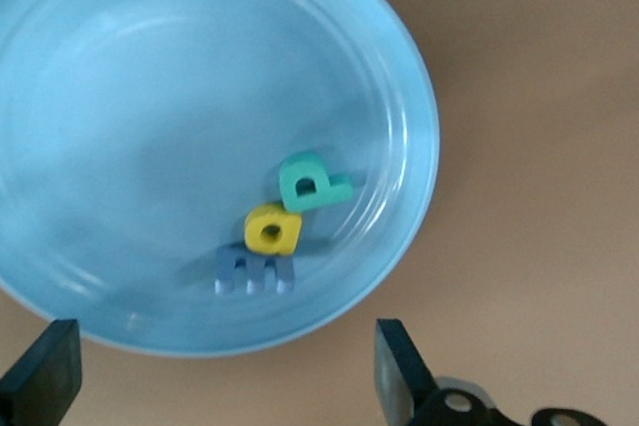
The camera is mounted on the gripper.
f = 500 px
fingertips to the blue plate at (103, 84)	10cm
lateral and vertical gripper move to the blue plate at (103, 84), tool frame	left 5cm and up 8cm
